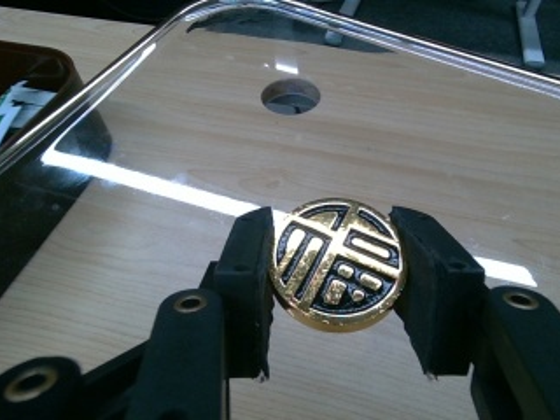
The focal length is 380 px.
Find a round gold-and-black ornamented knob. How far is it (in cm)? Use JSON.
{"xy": [336, 252], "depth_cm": 9.0}
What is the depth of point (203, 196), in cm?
25.8
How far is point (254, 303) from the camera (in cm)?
7.3
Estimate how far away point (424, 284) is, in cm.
7.8
